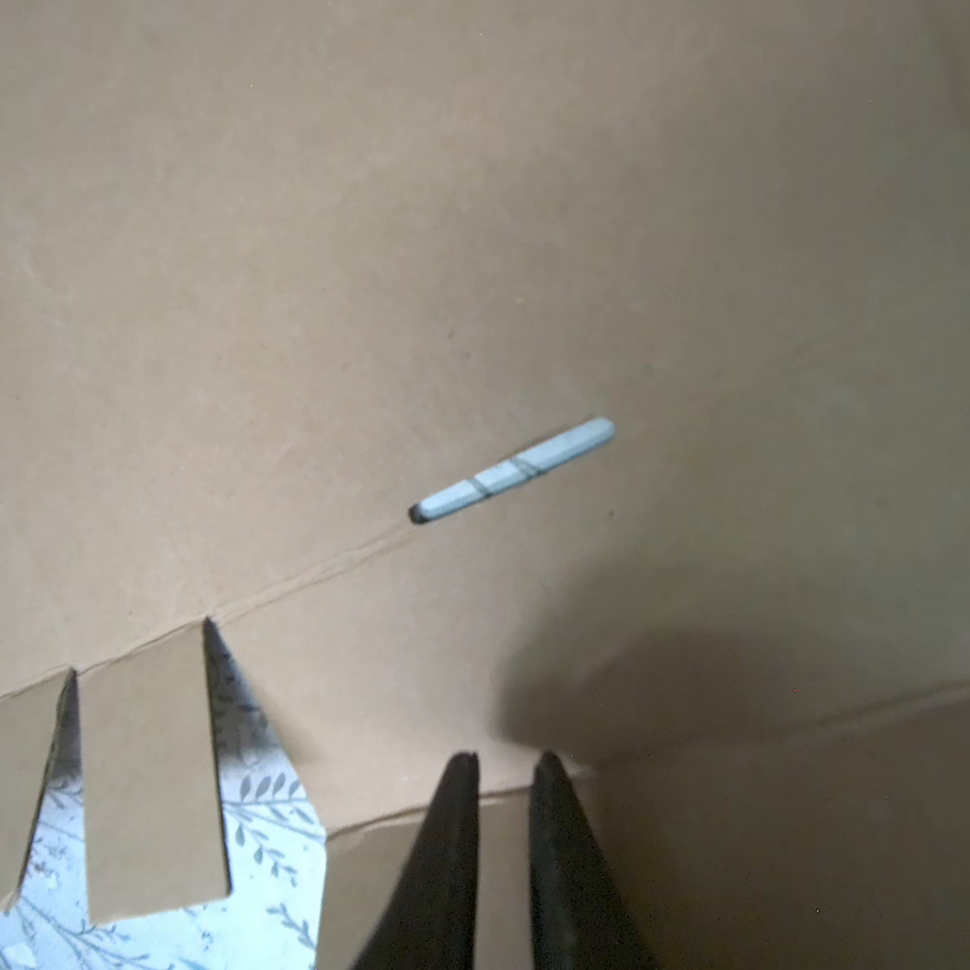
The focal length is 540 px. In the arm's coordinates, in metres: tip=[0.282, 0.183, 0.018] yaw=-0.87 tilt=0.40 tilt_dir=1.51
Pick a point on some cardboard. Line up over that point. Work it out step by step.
Cardboard: pixel (147, 745)
Spot straight below the gripper: (526, 749)
Offset right in the picture: about -0.085 m
Offset up in the picture: about -0.011 m
Picture right, in the arm's axes = (cos(yaw), sin(yaw)) = (cos(-0.87), sin(-0.87)) = (0.645, -0.764)
Picture up, in the arm's axes = (-sin(yaw), cos(yaw)) = (0.764, 0.645)
Move = offset right * picture right + offset up * picture up = -0.085 * (0.645, -0.764) + (-0.011) * (0.764, 0.645) = (-0.063, 0.058) m
Goal = tip + move = (0.282, 0.183) + (-0.063, 0.058) = (0.219, 0.241) m
Length of the move = sqrt((-0.063)^2 + 0.058^2) = 0.086 m
Already lined up (within 0.02 m)? 0.086 >= 0.02, so no
